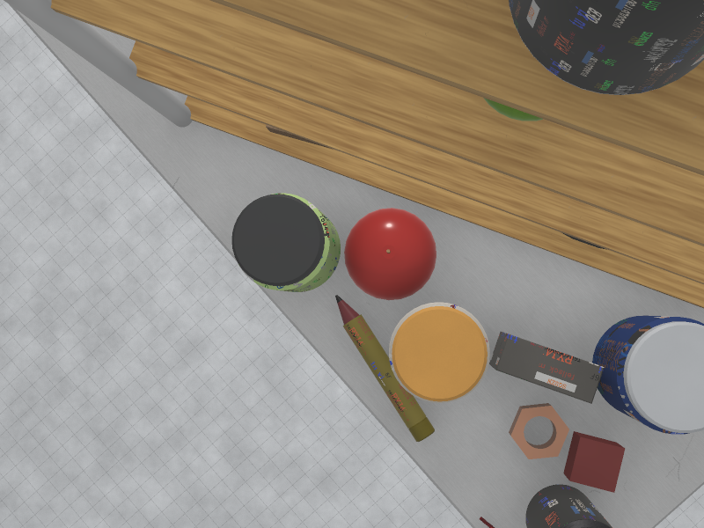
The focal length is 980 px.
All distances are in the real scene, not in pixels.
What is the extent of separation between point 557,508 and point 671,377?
0.124 meters

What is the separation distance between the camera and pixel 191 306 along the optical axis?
163.5cm

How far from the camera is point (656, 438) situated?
754mm

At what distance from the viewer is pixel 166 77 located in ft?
2.098

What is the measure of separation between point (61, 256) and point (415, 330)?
1161mm

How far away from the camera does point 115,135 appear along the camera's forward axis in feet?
5.440

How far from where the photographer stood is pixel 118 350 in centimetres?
164.1

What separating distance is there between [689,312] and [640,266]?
53 mm

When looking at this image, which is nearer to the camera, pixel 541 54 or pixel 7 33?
pixel 541 54

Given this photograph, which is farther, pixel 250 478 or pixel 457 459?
pixel 250 478

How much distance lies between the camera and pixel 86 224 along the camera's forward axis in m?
1.655

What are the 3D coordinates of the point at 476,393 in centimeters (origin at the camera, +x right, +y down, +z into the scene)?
(9.8, 10.2, 76.6)

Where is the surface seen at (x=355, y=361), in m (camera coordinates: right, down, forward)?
(0.002, 0.077, 0.775)

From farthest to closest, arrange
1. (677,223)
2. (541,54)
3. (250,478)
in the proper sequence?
(250,478), (677,223), (541,54)

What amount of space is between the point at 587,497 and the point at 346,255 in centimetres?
26.2

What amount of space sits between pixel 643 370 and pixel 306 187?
0.986ft

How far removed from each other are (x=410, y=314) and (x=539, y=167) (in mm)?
197

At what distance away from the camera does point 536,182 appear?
473mm

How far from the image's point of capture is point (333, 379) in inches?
63.40

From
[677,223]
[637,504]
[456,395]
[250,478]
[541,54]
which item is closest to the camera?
[541,54]

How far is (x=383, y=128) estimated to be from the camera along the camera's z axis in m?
0.483

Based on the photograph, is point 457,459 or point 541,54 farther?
point 457,459

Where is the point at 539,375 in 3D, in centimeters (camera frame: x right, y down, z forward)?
(13.1, 7.8, 68.7)
